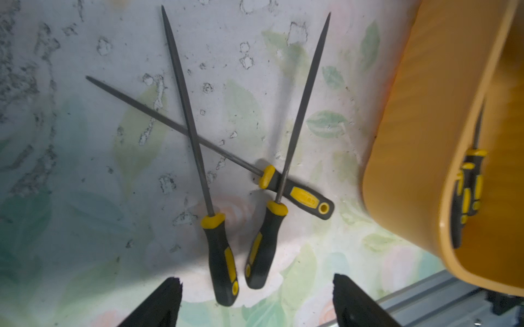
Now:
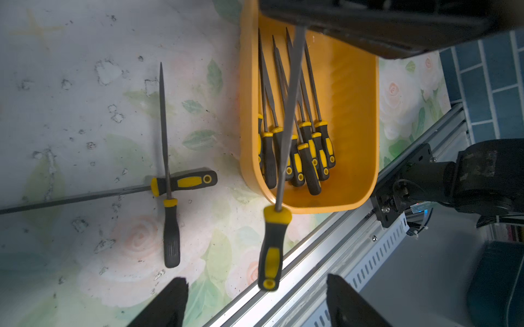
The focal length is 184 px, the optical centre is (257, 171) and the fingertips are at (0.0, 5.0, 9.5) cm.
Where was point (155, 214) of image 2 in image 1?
[250, 202]
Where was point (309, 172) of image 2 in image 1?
[455, 213]
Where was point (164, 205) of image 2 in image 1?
[268, 206]
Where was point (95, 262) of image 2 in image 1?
[169, 236]
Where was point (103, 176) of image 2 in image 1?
[208, 133]
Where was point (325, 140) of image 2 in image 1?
[475, 176]
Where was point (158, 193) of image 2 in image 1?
[266, 185]
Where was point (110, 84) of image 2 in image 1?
[251, 13]
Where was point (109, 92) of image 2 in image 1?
[247, 25]
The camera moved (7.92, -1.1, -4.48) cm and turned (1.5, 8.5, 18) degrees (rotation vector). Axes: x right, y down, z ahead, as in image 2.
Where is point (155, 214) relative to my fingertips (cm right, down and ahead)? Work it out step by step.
In image 1: (250, 202)
Lens distortion: small
With the camera's turn undone = (250, 202) rotated by (-1.5, -8.5, -18) degrees = (234, 212)
Shift in x = 234 − 155 = 79 px
Pixels from centre = 234 − 257 = -23 px
Depth = (focal length × move right − pixels from centre × move ahead) / shift = (184 × 7.92 − (-23) × (-4.48)) / 79 = (1457.28 − 103.04) / 79 = 1354.24 / 79 = 17.1 cm
Right of the camera ≈ -9.4 cm
Down from the camera ≈ 3.7 cm
From the fingertips = (right, down, depth) − fingertips = (-9.4, 3.7, 17.1) − (0.0, 5.0, 9.5) = (-9.4, -1.3, 7.6) cm
If I closed now, would that point be between the fingertips? no
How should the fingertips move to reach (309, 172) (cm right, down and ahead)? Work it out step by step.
In image 1: (455, 213)
Lens distortion: small
With the camera's turn undone = (455, 213) rotated by (-1.5, -8.5, -18) degrees = (408, 161)
Shift in x = 408 − 309 = 99 px
Pixels from centre = 408 − 257 = 151 px
Depth = (focal length × move right − pixels from centre × move ahead) / shift = (184 × 7.92 − 151 × (-4.48)) / 99 = (1457.28 − (-676.48)) / 99 = 2133.76 / 99 = 21.6 cm
Right of the camera = (x − centre x) × depth / focal length = (309 − 257) × 21.6 / 184 = 6.1 cm
Down from the camera = (y − centre y) × depth / focal length = (172 − 171) × 21.6 / 184 = 0.1 cm
From the fingertips = (right, down, depth) − fingertips = (6.1, 0.1, 21.6) − (0.0, 5.0, 9.5) = (6.1, -4.9, 12.1) cm
If I closed now, would that point be between the fingertips? no
